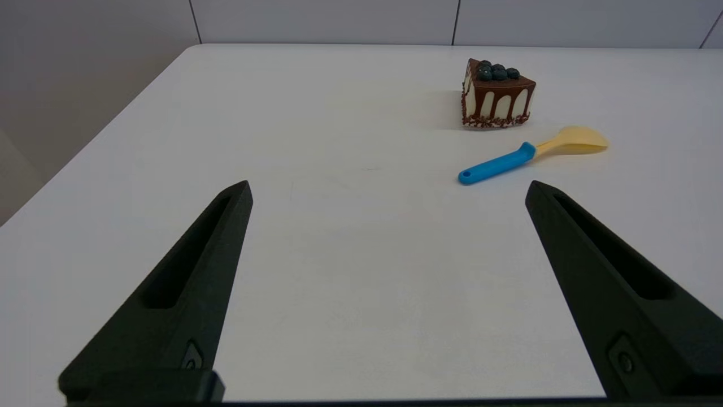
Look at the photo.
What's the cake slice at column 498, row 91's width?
~0.071 meters.
